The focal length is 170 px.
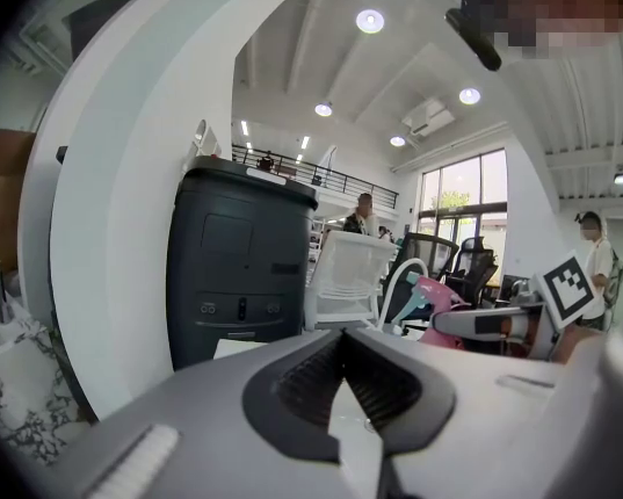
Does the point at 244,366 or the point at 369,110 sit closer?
the point at 244,366

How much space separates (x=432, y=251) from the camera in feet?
3.076

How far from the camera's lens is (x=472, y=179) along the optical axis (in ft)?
11.781

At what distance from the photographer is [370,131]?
523.5cm

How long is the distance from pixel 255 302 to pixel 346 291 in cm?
53.2

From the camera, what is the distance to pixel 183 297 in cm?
51.0

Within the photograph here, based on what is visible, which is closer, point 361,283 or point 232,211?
point 232,211

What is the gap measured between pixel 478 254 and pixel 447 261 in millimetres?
707

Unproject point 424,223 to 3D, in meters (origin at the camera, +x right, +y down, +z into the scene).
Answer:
(3.949, -0.934, 5.343)

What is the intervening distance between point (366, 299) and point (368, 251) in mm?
340

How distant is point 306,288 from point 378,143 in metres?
6.791

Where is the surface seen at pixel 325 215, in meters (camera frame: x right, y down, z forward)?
(0.469, -1.189, 5.958)

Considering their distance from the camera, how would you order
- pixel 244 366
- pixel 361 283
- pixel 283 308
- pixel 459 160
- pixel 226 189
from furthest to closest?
pixel 459 160
pixel 361 283
pixel 283 308
pixel 226 189
pixel 244 366

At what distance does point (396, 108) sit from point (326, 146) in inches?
100.97

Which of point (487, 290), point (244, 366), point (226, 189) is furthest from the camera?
point (487, 290)

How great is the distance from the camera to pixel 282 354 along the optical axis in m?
0.077

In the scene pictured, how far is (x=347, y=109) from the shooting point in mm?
4507

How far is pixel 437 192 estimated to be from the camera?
4.807 m

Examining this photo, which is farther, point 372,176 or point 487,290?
point 372,176

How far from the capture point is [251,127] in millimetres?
4829

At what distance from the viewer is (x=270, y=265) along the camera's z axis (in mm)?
634

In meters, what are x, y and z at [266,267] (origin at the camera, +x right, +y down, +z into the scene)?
(-0.163, 0.064, 0.626)

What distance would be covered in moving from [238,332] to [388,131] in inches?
266.22
